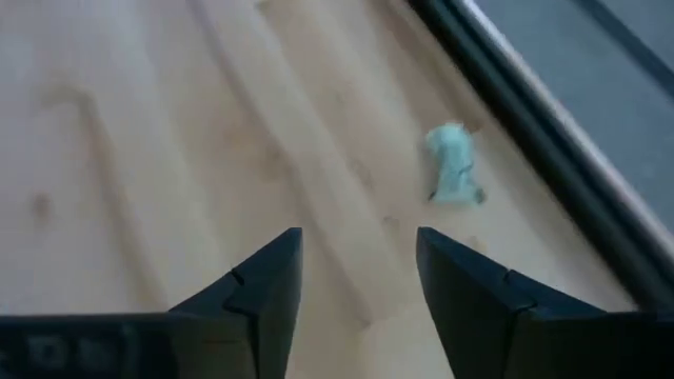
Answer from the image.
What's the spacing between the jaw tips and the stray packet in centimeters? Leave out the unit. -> 10.9
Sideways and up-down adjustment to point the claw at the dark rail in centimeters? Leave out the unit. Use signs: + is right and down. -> (10.4, -3.5)
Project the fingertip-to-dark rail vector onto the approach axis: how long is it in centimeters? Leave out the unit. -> 11.4
